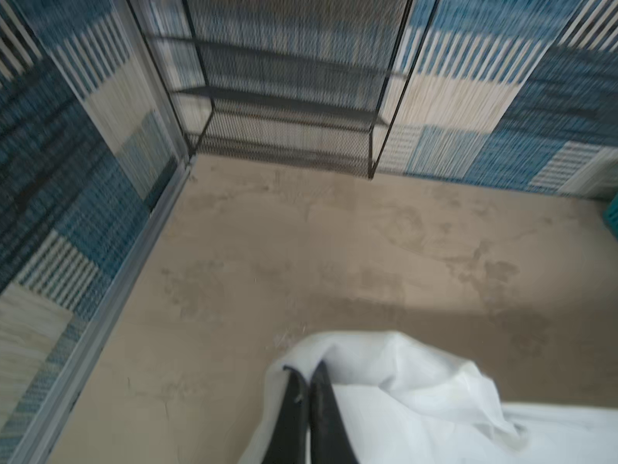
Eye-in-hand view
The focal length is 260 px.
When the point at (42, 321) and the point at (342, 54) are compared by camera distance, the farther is the point at (342, 54).
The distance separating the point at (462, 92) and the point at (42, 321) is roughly seventy-two centimetres.
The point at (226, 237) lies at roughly forty-six centimetres from the camera.
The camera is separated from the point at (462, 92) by forty-five centimetres.
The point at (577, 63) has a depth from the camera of forty centimetres.
